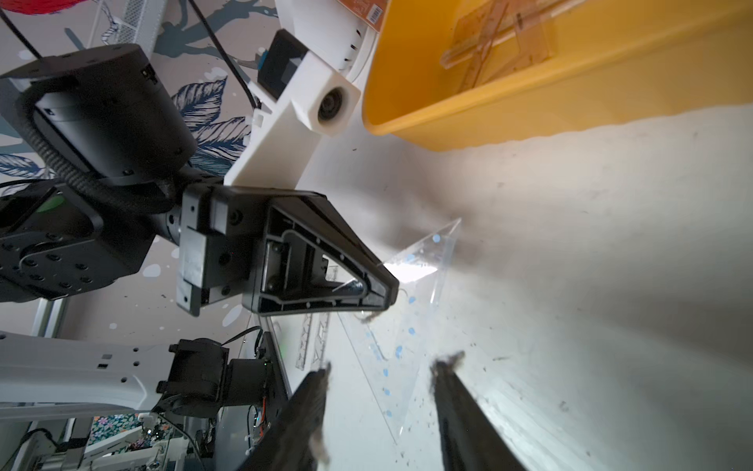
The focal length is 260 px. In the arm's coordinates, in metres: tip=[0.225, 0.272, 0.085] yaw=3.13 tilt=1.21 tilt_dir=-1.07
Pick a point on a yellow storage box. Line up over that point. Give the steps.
Yellow storage box: pixel (530, 109)
Going straight down, the gripper lands at: (505, 385)
Offset right in the picture ≈ 0.061 m
Offset up in the picture ≈ 0.109 m
Picture right, in the arm's axes = (cos(yaw), sin(yaw)) = (cos(3.13), sin(3.13)) = (-1.000, 0.012)
Picture up, in the arm's axes = (-sin(yaw), cos(yaw)) = (-0.012, -1.000)
Move = offset right · picture right + offset up · picture up = 0.061 · (-1.000, 0.012) + 0.109 · (-0.012, -1.000) = (-0.062, -0.108) m
New position = tip + move = (0.225, 0.272) + (-0.062, -0.108) = (0.163, 0.164) m
Distance to move = √((-0.062)² + (-0.108)²) = 0.125 m
Lined up before moving (within 0.02 m)? 0.125 ≥ 0.02, so no
